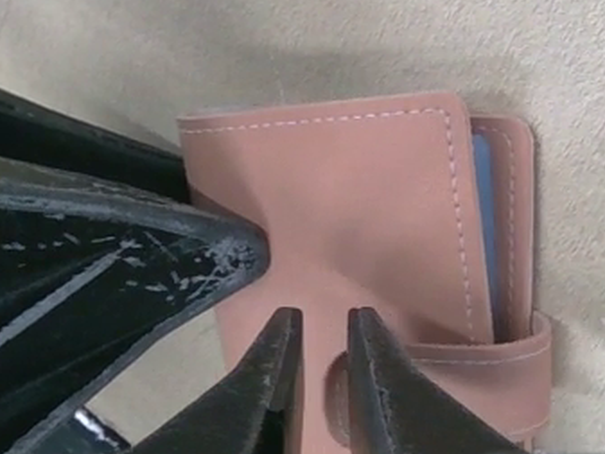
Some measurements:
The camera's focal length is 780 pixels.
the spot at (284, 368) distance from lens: 0.110 m.
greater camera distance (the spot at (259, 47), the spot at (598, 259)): The spot at (259, 47).
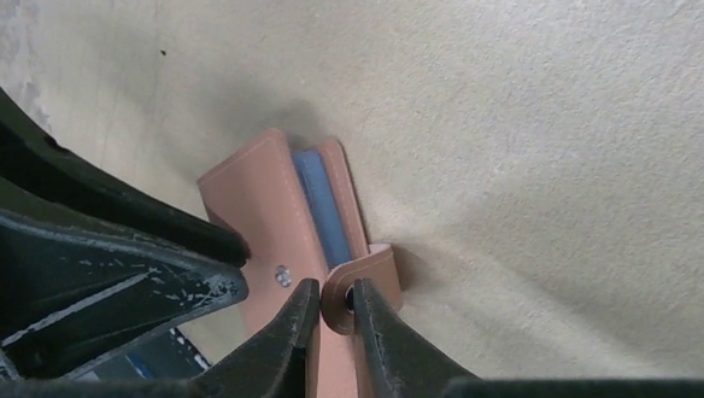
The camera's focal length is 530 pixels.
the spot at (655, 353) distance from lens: 0.136 m.
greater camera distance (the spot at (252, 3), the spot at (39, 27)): The spot at (39, 27).
